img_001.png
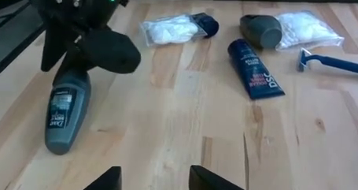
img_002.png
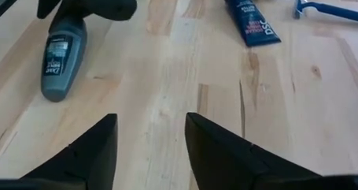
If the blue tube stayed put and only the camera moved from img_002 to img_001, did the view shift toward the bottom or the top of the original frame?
the top
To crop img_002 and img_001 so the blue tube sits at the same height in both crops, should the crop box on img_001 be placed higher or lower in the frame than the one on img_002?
lower
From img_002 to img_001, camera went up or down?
up
